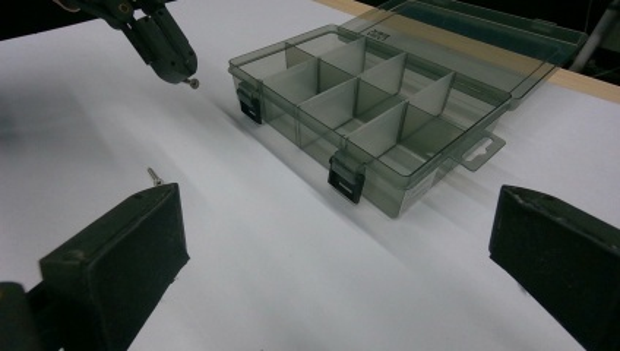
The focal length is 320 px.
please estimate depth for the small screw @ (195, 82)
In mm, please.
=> Approx. 211 mm
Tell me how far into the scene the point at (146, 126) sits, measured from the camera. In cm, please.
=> Approx. 28.4 cm
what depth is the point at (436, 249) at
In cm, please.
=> Approx. 19.2 cm
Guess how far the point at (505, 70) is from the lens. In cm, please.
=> Approx. 33.6 cm
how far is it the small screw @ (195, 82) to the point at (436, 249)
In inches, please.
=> Approx. 7.4 in
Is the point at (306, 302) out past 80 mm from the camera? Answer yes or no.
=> Yes
